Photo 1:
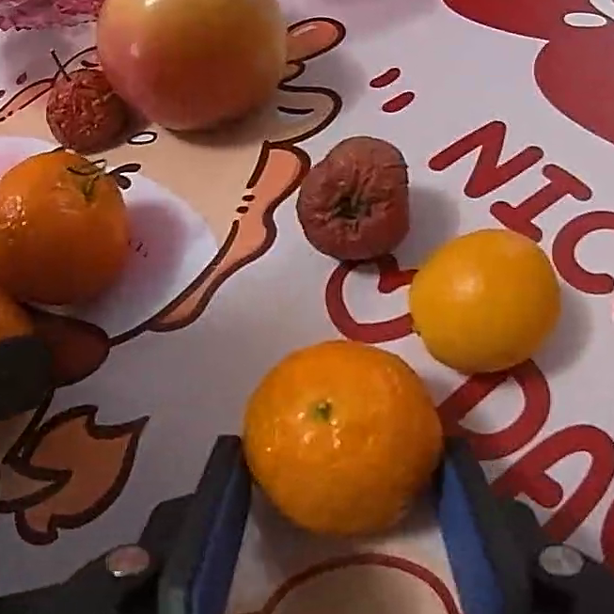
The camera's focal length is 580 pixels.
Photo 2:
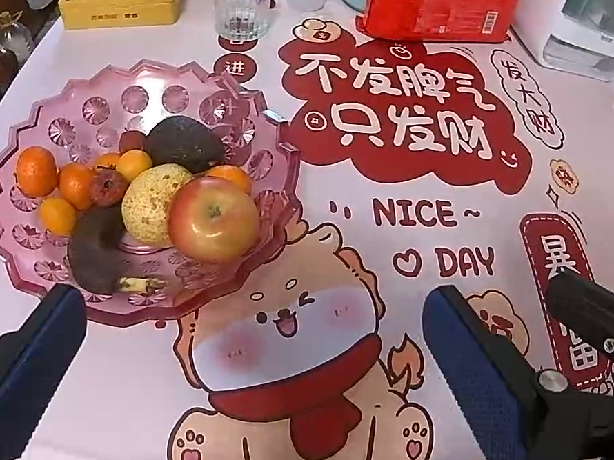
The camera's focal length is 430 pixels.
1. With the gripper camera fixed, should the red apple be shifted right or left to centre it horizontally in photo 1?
Right
